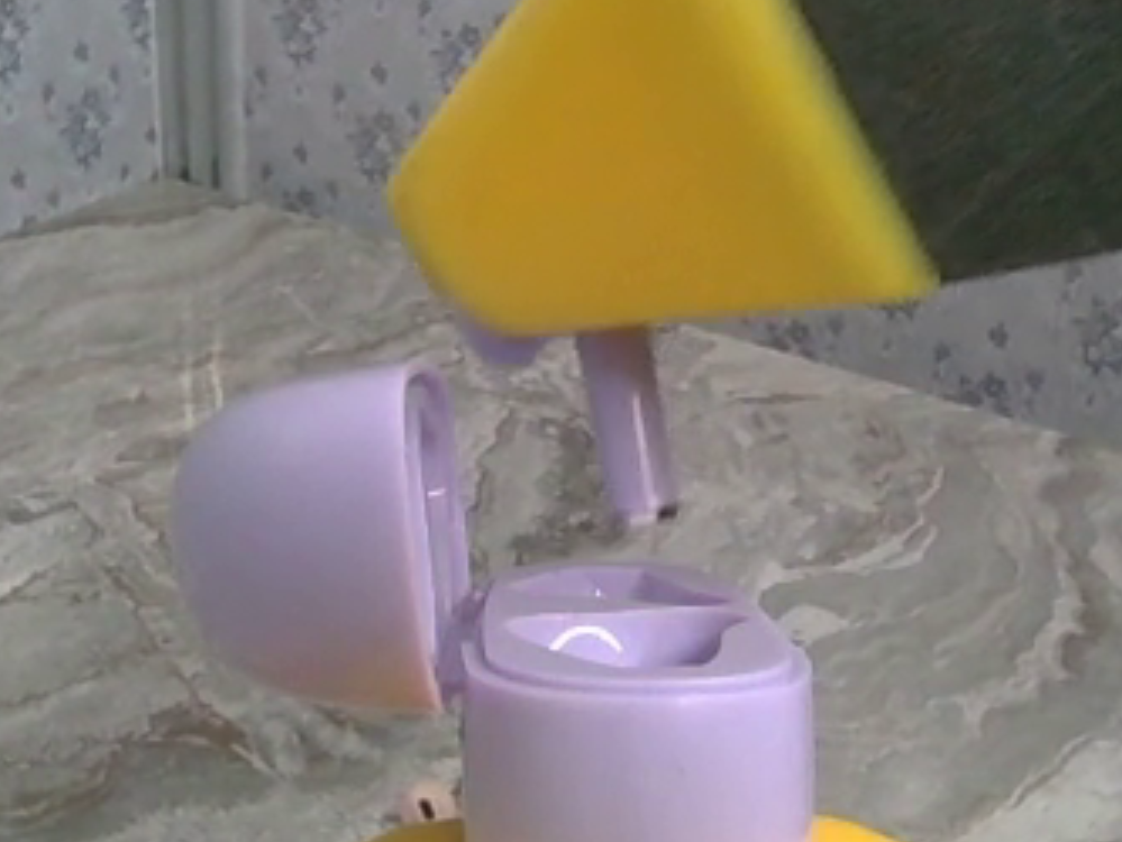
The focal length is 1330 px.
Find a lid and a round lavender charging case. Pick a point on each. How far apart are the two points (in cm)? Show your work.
Lid: at (315, 500), depth ~ 7.3 cm
Round lavender charging case: at (638, 705), depth ~ 6.7 cm
Difference across the image ~ 2.0 cm
Depth difference = 7.3 - 6.7 = 0.6 cm
Total distance = sqrt(difference across the image**2 + depth difference**2) = sqrt(2.0**2 + 0.6**2) = 2.1 cm
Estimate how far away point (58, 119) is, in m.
0.790
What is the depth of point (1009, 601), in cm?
53.3
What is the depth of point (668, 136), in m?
0.092
